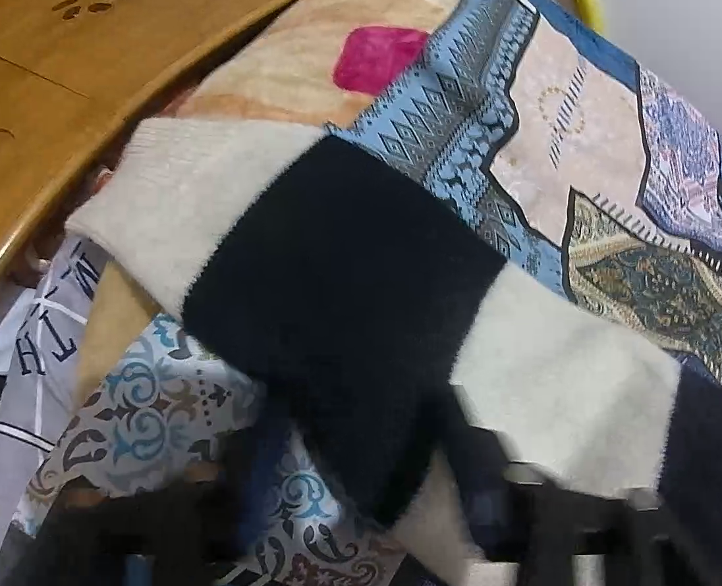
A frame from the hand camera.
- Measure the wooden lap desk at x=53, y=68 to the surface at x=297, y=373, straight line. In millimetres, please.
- 300 mm
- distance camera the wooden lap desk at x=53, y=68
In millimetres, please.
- 204 mm
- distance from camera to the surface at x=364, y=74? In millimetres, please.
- 247 mm
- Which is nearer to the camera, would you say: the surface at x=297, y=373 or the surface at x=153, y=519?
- the surface at x=153, y=519
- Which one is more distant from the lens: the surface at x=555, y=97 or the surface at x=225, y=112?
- the surface at x=555, y=97
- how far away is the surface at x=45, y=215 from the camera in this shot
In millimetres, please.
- 182 mm
